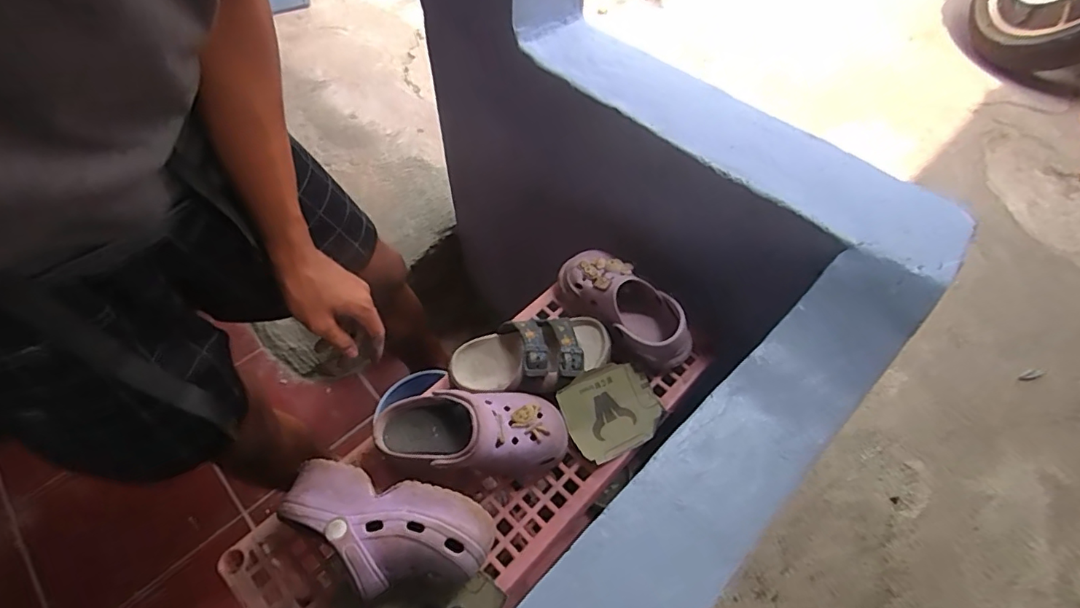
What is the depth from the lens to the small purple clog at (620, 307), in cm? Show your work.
Edges: (563, 263), (687, 358)
Real size across the line of sight ≈ 19.1 cm
Size in pixels = √((687 − 563)² + (358 − 263)²) = 156 px
Focal length ≈ 520 px
Depth = focal length × real size ÷ size in pixels = 520 × 19.1 ÷ 156 = 63.7 cm
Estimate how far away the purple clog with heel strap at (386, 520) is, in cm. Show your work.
Edges: (277, 512), (485, 563)
Real size across the line of sight ≈ 19.6 cm
Size in pixels = √((485 − 277)² + (563 − 512)²) = 214 px
Depth = focal length × real size ÷ size in pixels = 520 × 19.6 ÷ 214 = 47.6 cm
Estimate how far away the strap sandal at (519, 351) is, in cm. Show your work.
Edges: (450, 358), (611, 354)
Real size across the line of sight ≈ 18.3 cm
Size in pixels = √((611 − 450)² + (358 − 354)²) = 161 px
Depth = focal length × real size ÷ size in pixels = 520 × 18.3 ÷ 161 = 59.1 cm
